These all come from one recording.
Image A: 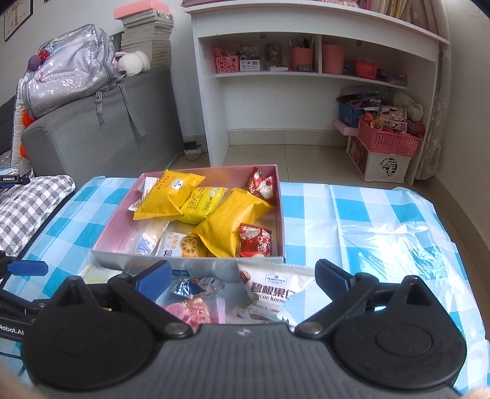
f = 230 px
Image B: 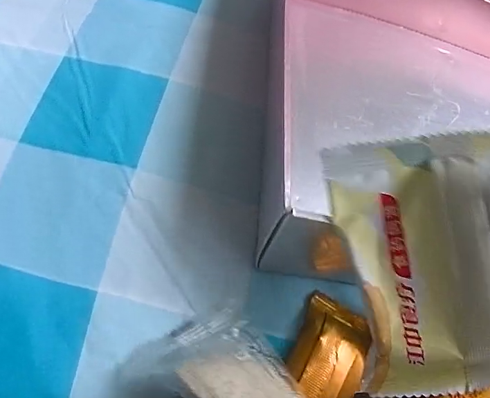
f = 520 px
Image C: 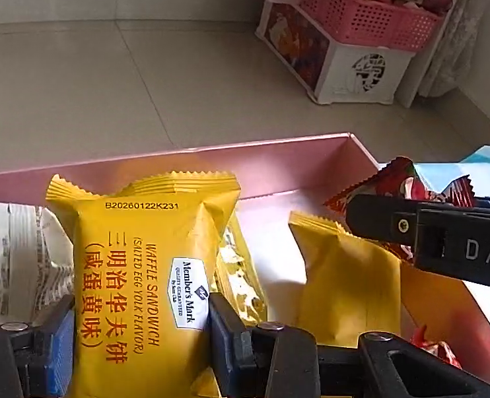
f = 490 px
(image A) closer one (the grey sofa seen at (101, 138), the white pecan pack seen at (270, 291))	The white pecan pack
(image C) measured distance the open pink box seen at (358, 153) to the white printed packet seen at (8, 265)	21.3 centimetres
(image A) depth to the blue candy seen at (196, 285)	22.7 centimetres
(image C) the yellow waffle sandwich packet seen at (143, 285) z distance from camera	13.3 centimetres
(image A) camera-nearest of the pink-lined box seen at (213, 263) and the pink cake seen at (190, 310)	The pink cake
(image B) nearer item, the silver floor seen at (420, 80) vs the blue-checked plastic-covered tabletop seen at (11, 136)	The blue-checked plastic-covered tabletop
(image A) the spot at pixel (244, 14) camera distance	55.8 centimetres
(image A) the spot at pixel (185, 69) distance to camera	100.0 centimetres
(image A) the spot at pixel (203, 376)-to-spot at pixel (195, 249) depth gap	24.8 centimetres
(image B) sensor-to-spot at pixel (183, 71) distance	25.0 centimetres
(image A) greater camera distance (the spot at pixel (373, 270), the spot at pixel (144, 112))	The spot at pixel (144, 112)
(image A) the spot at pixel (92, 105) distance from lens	51.1 centimetres
